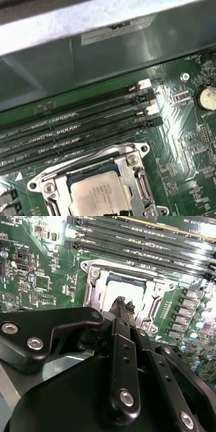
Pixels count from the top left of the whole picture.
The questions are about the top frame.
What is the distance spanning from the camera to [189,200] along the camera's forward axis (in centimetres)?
21.1

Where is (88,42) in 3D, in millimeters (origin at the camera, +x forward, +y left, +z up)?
(106, 8, 27)

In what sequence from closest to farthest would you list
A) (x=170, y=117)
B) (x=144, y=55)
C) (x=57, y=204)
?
(x=144, y=55) < (x=57, y=204) < (x=170, y=117)

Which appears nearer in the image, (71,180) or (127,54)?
(127,54)

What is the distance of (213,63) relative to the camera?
0.726 ft

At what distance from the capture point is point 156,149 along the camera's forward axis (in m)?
0.211

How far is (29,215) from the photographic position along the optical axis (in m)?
0.195

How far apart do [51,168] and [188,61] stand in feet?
0.473

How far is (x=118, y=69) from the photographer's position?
19.1 cm

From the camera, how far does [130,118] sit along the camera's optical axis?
20.7cm

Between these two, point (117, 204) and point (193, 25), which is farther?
point (117, 204)

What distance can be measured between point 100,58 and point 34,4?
0.085 meters

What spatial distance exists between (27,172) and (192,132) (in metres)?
0.140

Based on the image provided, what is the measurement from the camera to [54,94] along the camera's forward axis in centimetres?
20.0

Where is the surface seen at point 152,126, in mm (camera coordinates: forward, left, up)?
(206, -36, -15)

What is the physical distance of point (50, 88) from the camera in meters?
0.176

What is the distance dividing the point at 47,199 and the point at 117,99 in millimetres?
97
